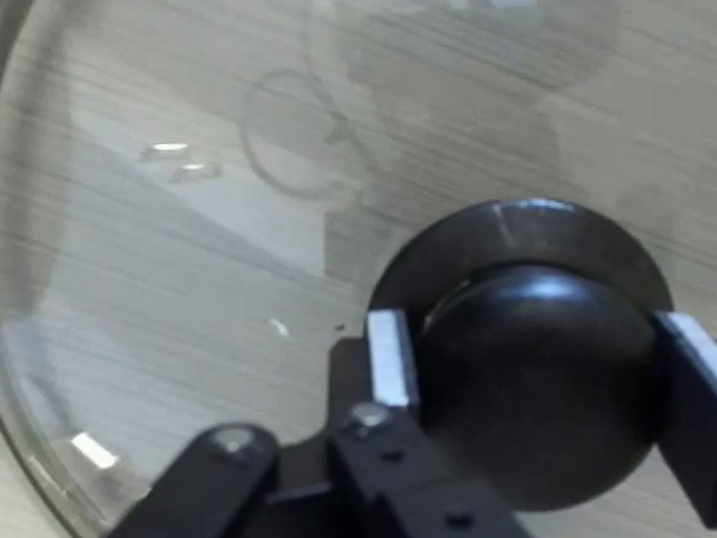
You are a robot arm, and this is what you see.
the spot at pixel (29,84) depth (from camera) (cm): 21
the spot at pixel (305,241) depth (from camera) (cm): 22
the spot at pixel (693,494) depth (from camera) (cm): 14
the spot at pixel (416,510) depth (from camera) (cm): 10
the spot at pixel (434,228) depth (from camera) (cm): 17
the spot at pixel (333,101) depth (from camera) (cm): 21
